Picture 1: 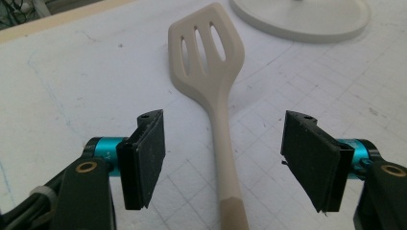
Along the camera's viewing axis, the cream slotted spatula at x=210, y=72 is 19.8 cm out.
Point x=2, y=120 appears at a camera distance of 18.6 cm.
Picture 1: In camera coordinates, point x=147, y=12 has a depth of 30.5 cm.
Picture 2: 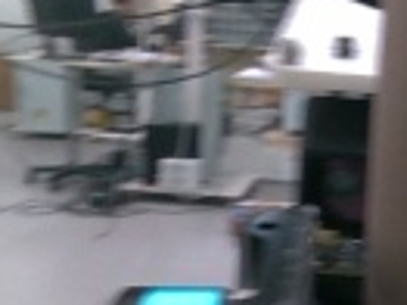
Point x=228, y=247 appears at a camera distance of 290.9 cm.
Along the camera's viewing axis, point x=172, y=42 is 443.3 cm out.
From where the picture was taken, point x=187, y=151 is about 371.6 cm away.
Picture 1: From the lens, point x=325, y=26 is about 27.5 cm away.
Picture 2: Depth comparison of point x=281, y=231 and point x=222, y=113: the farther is point x=222, y=113.
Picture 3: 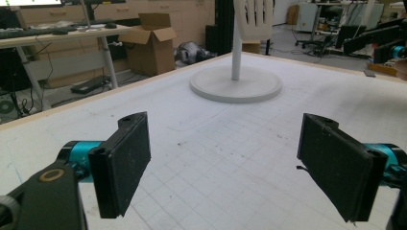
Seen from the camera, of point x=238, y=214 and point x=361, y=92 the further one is point x=361, y=92.
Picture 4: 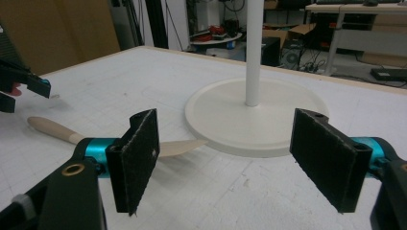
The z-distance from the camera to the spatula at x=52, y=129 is 29.9 cm.
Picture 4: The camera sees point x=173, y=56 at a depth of 60.6 cm.
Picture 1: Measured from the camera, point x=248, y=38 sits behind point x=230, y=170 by 11.2 cm.
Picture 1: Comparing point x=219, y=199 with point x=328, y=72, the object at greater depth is point x=328, y=72.
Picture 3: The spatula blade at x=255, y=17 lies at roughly 40.7 cm from the camera.
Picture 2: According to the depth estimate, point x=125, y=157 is 385.4 cm from the camera.
